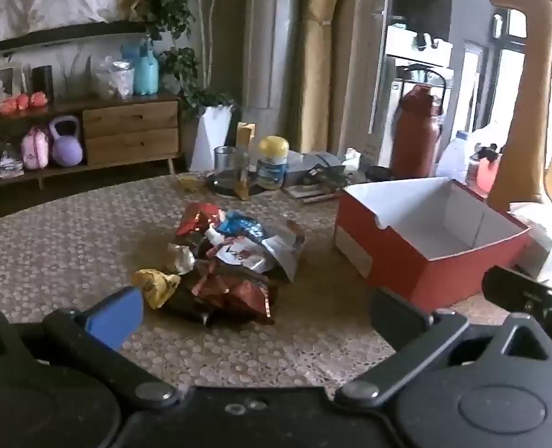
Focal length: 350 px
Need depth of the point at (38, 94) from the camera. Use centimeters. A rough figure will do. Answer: The camera is 140 centimeters from the point at (38, 94).
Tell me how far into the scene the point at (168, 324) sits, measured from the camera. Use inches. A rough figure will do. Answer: The point at (168, 324) sits about 16 inches away.
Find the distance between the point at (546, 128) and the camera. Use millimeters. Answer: The point at (546, 128) sits about 769 millimeters away.
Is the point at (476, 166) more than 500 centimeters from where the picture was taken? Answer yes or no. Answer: No
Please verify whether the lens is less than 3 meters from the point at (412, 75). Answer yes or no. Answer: Yes
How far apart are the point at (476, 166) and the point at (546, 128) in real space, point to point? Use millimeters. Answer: approx 1717 millimeters
